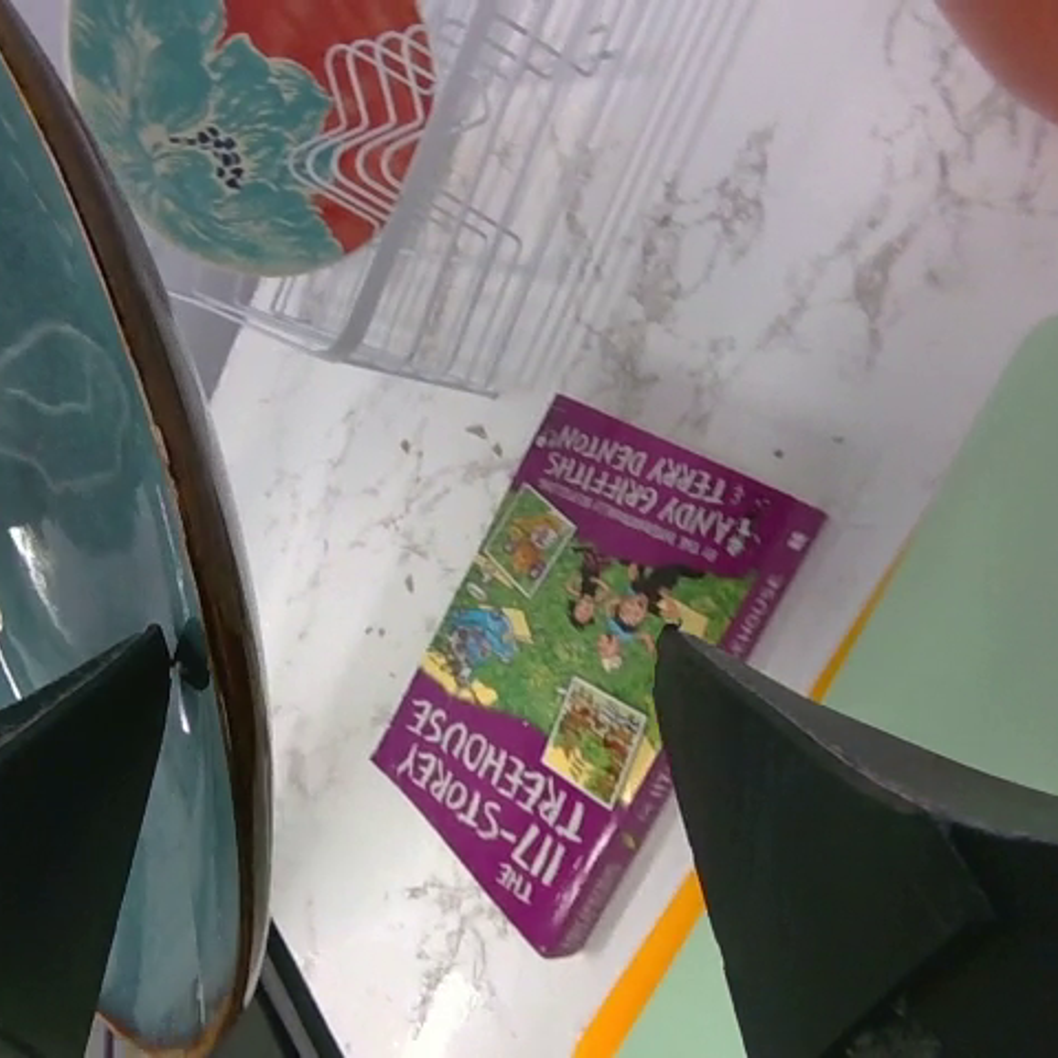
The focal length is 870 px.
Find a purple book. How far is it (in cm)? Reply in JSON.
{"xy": [521, 739], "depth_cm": 35.9}
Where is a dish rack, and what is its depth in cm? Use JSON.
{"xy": [549, 115], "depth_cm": 47.7}
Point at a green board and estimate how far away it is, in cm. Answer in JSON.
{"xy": [1010, 583], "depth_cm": 25.4}
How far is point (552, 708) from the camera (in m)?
0.349
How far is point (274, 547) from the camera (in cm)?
60.0
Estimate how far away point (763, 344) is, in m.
0.341
